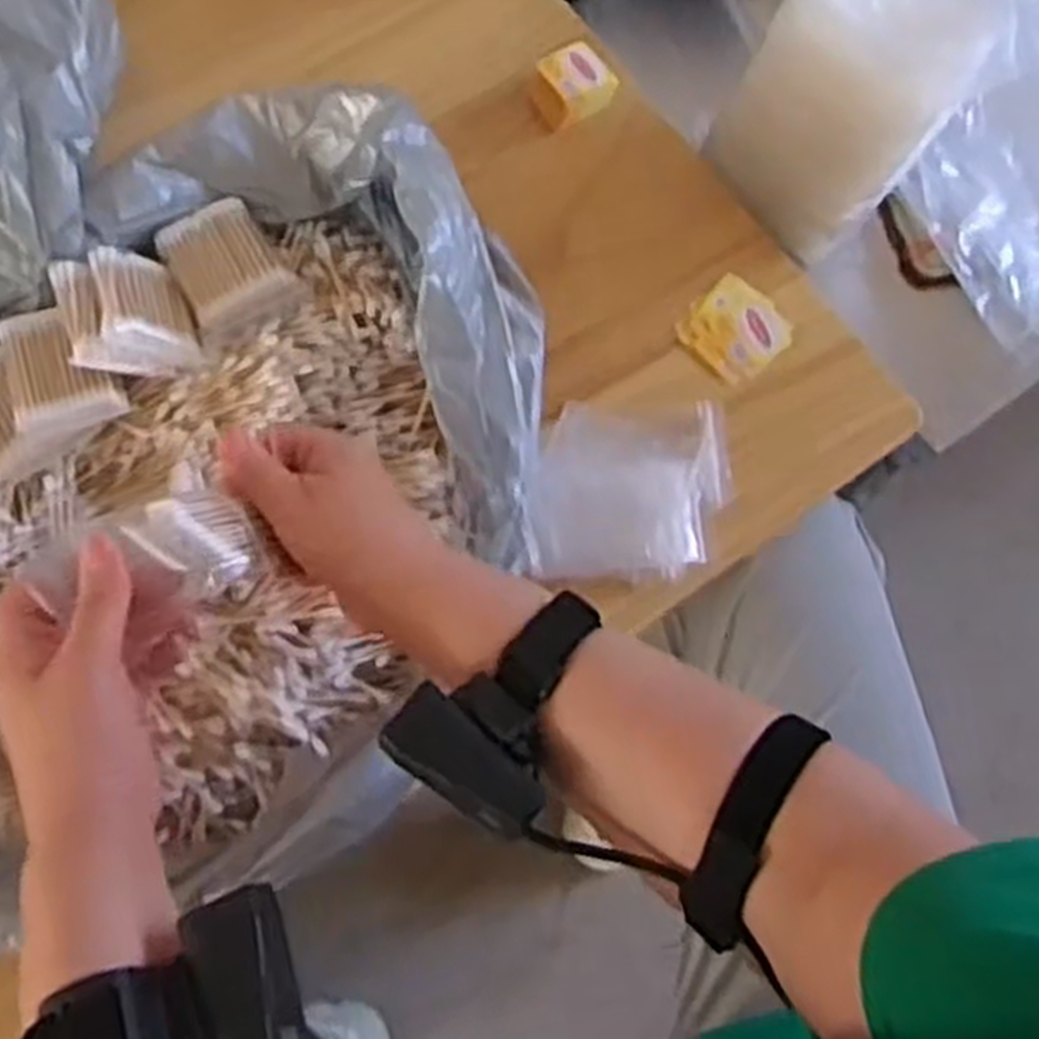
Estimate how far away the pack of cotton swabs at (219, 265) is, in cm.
70.7
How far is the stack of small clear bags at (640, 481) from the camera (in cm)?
74.9
